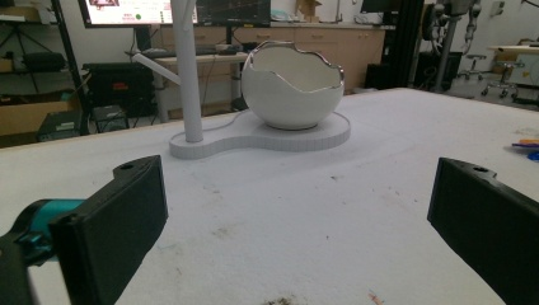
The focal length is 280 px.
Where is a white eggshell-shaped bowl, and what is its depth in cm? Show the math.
Position in the image: (290, 99)
Edge pixels: (244, 67), (335, 108)
Size in pixels = sqrt((335 - 244)**2 + (108 - 67)**2) = 100 px
Real size ~ 12.3 cm
Distance = focal length * real size / size in pixels = 280 * 12.3 / 100 = 34.4 cm
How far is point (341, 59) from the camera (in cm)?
309.4
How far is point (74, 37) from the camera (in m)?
2.389
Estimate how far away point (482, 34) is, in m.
4.009
